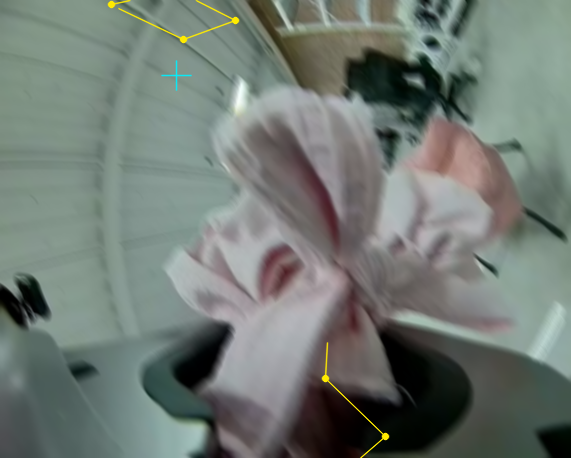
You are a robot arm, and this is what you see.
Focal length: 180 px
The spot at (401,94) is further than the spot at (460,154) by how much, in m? 0.57 m
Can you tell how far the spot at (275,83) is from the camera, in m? 3.41 m
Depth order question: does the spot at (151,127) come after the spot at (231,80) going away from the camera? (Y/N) N
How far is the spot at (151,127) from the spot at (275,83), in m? 3.04 m
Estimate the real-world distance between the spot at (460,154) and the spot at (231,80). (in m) 3.04 m
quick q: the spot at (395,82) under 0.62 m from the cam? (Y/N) N
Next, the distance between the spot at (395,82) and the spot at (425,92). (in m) 0.27 m
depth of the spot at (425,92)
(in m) 1.09 m
